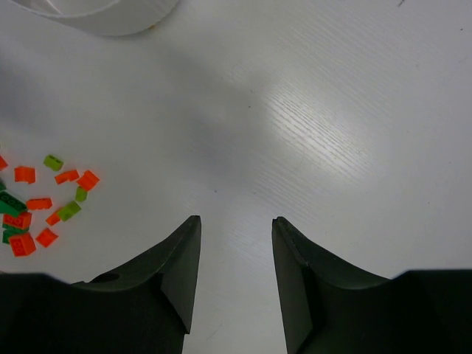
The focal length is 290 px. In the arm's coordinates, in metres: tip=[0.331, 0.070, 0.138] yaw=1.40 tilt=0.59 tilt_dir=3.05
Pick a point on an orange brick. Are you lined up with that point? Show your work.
Orange brick: at (22, 243)
Spot straight below the gripper: (245, 162)
Offset right in the picture: about -0.250 m
Offset up in the picture: about -0.093 m
Picture right, in the arm's axes = (cos(yaw), sin(yaw)) = (cos(1.40), sin(1.40)) = (0.170, 0.985)
Picture up, in the arm's axes = (-sin(yaw), cos(yaw)) = (-0.985, 0.170)
Move = offset right * picture right + offset up * picture up = -0.250 * (0.170, 0.985) + (-0.093) * (-0.985, 0.170) = (0.049, -0.262) m
Goal = tip + move = (0.331, 0.070) + (0.049, -0.262) = (0.380, -0.192) m
Length of the move = sqrt(0.049^2 + (-0.262)^2) = 0.267 m
Lined up (within 0.02 m)? 0.267 >= 0.02, so no
